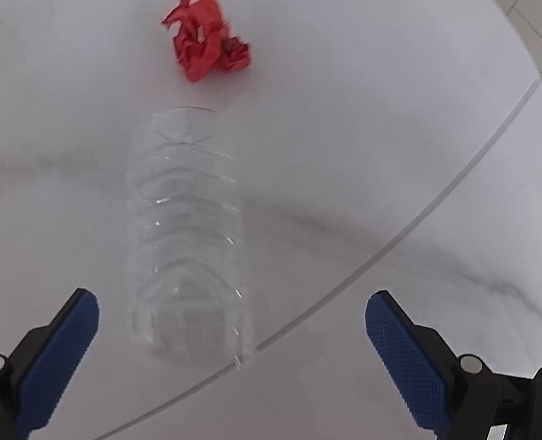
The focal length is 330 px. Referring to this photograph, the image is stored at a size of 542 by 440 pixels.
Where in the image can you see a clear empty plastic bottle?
[184,227]

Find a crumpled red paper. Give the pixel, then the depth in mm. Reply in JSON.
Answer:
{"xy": [207, 38], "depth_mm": 184}

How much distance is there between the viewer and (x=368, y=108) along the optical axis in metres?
0.229

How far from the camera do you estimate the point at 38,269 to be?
6.71 inches

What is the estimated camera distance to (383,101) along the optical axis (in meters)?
0.233

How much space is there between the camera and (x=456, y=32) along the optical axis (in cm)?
27.8

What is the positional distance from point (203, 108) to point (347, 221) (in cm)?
12.1

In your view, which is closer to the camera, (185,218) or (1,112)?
(185,218)

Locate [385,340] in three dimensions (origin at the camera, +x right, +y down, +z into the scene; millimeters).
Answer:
(38, 40, 100)

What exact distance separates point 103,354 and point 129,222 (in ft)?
0.269

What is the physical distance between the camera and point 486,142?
0.239 meters

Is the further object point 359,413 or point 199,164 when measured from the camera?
point 359,413

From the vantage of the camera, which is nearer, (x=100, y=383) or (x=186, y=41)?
(x=100, y=383)

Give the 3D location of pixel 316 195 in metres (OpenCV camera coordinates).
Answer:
(0.028, -0.015, 0.205)

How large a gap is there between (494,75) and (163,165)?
1.119 ft

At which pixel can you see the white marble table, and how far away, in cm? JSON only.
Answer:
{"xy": [372, 97], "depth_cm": 23.3}

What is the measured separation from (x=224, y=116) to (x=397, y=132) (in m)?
0.126

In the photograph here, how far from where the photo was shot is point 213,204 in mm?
142

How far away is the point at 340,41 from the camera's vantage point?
24.7 centimetres

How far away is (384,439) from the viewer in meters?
0.169
